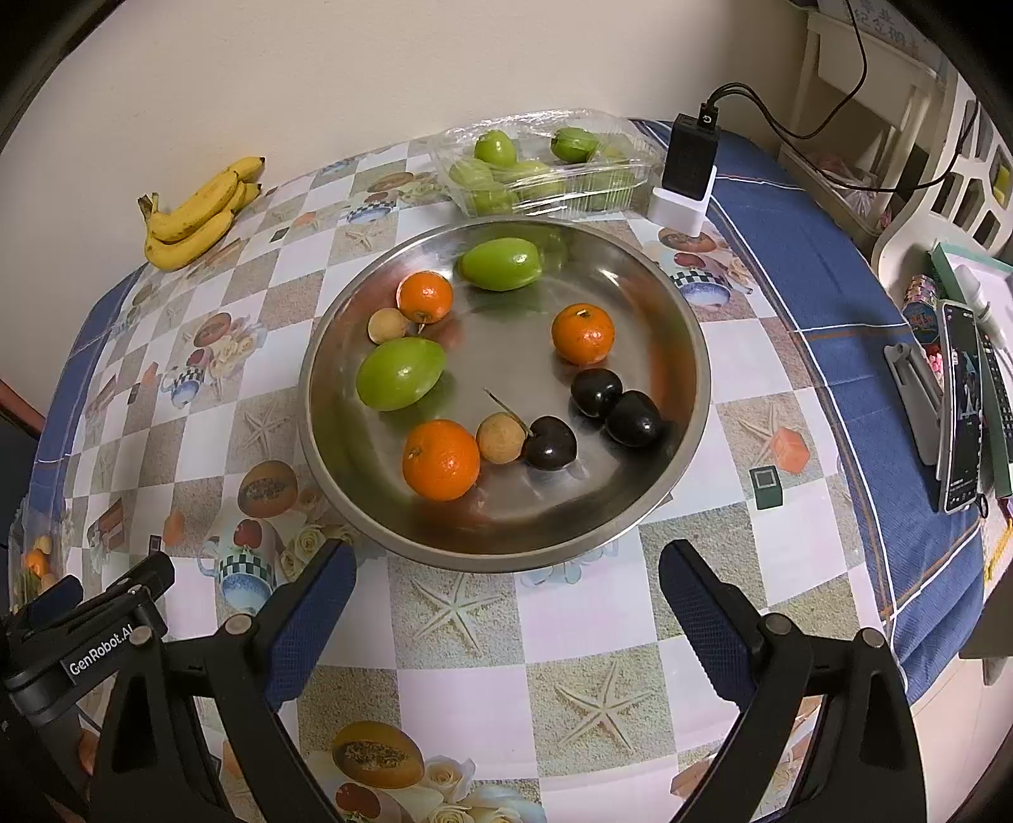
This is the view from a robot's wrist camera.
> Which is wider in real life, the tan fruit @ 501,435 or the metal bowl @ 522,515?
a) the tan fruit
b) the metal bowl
b
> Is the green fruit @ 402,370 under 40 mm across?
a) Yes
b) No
b
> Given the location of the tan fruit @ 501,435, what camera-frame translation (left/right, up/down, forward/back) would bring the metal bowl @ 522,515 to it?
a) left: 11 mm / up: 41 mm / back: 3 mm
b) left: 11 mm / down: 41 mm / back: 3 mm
a
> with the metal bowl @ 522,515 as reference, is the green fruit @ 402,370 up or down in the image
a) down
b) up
b
